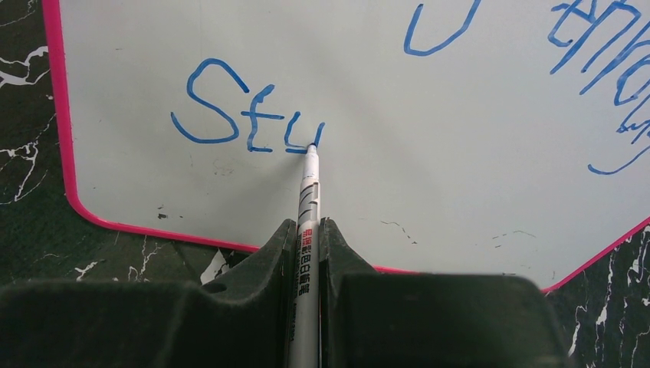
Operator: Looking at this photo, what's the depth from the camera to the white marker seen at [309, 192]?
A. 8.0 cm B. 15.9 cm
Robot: B
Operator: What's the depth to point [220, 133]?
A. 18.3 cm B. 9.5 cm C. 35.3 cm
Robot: A
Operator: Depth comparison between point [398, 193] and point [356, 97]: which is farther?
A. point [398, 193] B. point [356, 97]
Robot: A
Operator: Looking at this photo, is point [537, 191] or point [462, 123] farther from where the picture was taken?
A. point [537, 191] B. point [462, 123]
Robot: A
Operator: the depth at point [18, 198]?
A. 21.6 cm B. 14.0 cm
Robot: A
